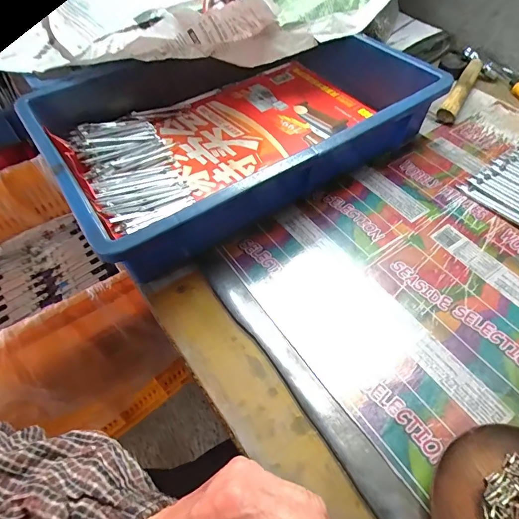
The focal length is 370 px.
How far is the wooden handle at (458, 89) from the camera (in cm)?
52.1
